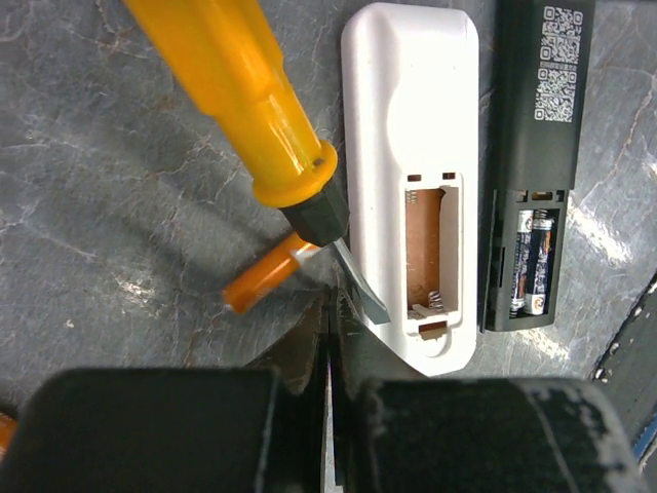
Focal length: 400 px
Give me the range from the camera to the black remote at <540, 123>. 15.5cm
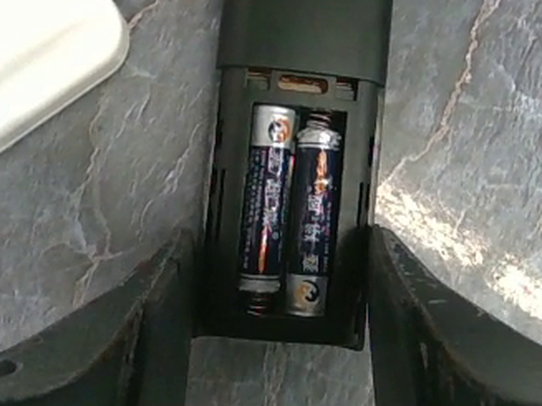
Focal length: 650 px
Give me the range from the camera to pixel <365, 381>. 15.6cm
